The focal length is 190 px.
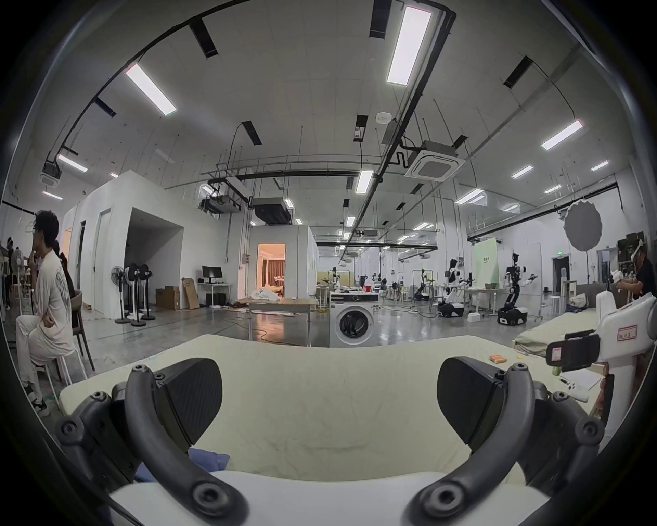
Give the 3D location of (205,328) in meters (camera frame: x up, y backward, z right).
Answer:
(-1.228, -3.069, -2.344)

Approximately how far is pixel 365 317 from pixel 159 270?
5.90 m

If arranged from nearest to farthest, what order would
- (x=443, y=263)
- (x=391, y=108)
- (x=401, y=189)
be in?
(x=391, y=108) → (x=443, y=263) → (x=401, y=189)

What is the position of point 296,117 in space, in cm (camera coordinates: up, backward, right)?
(404.3, -434.7, -91.4)

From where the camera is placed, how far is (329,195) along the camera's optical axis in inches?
364.43

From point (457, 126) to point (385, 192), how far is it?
5.33 m

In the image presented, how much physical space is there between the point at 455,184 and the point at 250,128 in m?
8.34

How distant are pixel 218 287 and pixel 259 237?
2506 millimetres

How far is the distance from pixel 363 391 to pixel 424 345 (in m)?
0.70

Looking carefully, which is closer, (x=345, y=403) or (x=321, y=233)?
(x=345, y=403)

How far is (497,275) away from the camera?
3918 mm

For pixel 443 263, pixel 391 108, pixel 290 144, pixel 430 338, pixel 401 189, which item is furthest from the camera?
pixel 401 189

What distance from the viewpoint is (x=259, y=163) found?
20.751ft

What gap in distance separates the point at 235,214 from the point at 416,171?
621.8 cm

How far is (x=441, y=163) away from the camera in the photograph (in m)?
3.15

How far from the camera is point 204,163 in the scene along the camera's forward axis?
5933 millimetres

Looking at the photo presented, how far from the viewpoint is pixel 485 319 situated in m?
3.69

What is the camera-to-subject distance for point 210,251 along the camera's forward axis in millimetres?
5837

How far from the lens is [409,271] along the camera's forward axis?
8775 millimetres

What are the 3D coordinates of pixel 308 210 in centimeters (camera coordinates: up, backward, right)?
(274.6, -976.3, -108.7)

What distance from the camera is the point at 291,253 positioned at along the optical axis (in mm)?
7301

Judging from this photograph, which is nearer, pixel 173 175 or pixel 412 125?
pixel 412 125

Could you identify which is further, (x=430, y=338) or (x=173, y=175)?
(x=173, y=175)
